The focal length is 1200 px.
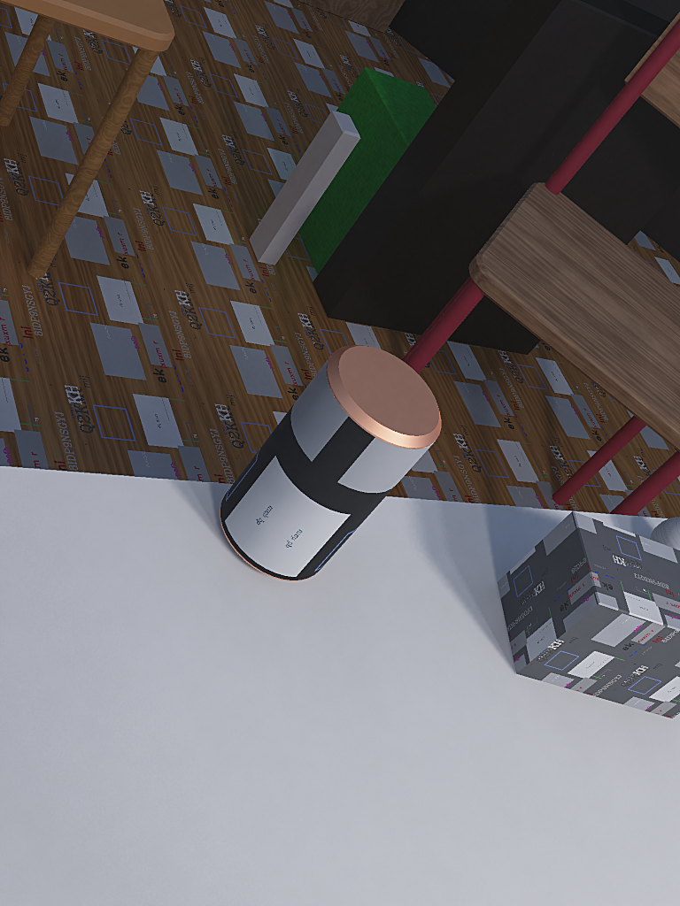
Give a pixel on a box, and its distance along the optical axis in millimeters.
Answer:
(598,614), 656 millimeters

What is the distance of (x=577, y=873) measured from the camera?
2.030 ft

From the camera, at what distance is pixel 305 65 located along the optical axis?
9.546ft

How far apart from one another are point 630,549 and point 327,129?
153.7 centimetres

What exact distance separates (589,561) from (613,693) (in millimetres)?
98

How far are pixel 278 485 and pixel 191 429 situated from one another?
4.134 feet

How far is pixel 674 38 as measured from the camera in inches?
70.58

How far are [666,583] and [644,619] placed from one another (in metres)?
0.043

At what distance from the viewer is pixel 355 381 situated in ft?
1.890

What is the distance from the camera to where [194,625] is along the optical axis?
59.0 cm

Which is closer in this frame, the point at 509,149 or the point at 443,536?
the point at 443,536

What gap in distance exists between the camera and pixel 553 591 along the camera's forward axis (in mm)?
686

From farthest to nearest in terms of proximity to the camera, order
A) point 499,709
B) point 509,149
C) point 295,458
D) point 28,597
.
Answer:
point 509,149, point 499,709, point 295,458, point 28,597

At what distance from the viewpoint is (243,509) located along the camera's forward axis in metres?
0.622

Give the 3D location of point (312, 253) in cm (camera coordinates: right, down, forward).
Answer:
(-5.2, -38.8, 233.9)

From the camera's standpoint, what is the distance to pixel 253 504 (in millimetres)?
616

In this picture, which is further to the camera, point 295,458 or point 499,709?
point 499,709

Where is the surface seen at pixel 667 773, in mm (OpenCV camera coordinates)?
(192, 189, 708)
